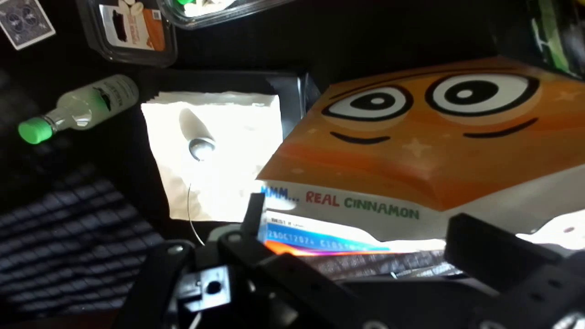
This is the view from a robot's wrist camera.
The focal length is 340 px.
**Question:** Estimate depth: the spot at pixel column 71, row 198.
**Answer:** 63.6 cm

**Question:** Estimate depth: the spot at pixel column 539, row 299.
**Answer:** 8.0 cm

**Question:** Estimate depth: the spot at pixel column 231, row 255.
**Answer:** 10.7 cm

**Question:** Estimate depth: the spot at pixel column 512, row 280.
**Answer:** 8.7 cm

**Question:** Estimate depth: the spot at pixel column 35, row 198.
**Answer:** 65.9 cm

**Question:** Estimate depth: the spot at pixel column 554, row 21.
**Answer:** 30.7 cm

